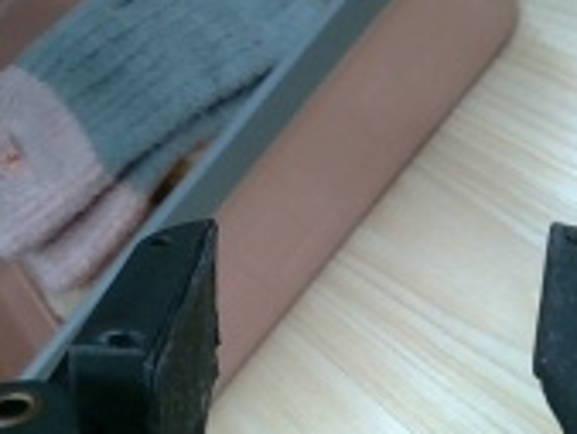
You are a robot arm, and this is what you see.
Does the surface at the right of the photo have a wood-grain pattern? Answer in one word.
Yes
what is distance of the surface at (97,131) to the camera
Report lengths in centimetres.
26.7
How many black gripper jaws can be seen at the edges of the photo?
Two jaws
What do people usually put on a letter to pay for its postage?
A stamp
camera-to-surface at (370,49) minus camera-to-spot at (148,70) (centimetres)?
-4.7
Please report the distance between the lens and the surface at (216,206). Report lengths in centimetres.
21.9
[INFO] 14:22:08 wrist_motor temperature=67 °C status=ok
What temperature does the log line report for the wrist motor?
The log reports a wrist motor temperature of 67 °C.
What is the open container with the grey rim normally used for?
Holding or storing things
